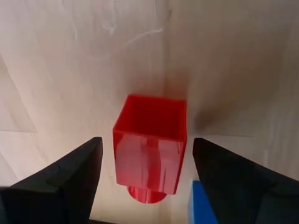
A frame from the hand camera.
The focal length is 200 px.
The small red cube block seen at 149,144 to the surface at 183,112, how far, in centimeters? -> The distance is about 2.5 cm.
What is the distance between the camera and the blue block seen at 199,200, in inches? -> It's roughly 5.0 in from the lens.
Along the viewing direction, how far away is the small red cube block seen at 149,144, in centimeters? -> I'd estimate 8.3 cm.
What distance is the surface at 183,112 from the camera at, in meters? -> The camera is 0.097 m from the surface at 183,112.
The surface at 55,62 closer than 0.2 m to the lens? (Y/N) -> Y
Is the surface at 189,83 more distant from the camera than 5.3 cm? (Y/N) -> Y
